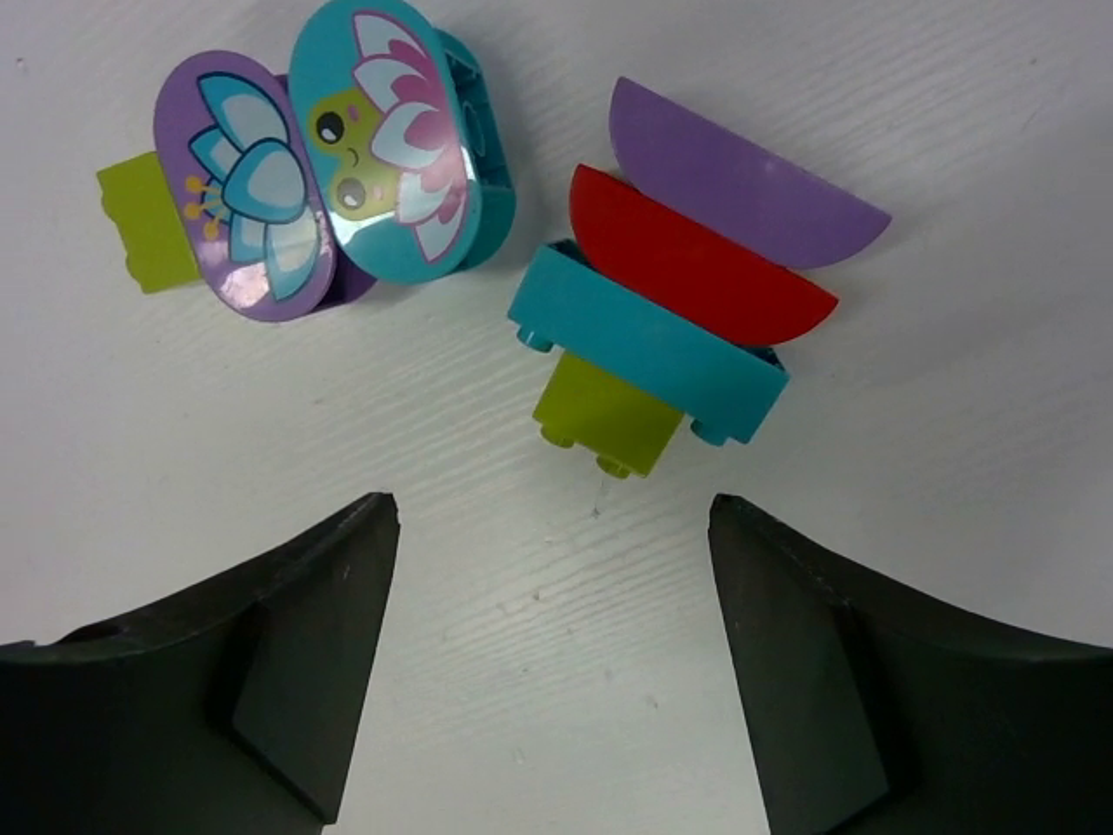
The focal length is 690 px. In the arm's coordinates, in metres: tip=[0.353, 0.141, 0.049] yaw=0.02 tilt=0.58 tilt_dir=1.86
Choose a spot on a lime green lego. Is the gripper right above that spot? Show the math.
Lime green lego: pixel (136, 199)
Spot straight below the gripper: (584, 437)
Offset right in the image: about -0.107 m
Offset up in the image: about 0.067 m
Image right, in the arm's axes = (cos(yaw), sin(yaw)) = (cos(0.02), sin(0.02)) = (1.000, 0.020)
Image up, in the arm's axes = (-sin(yaw), cos(yaw)) = (-0.020, 1.000)
Move = offset right * image right + offset up * image up = -0.107 * (1.000, 0.020) + 0.067 * (-0.020, 1.000) = (-0.108, 0.065) m
New position = tip + move = (0.353, 0.141) + (-0.108, 0.065) = (0.245, 0.206) m
Distance to move = sqrt((-0.108)^2 + 0.065^2) = 0.126 m
Lined up (within 0.02 m)? 0.126 >= 0.02, so no
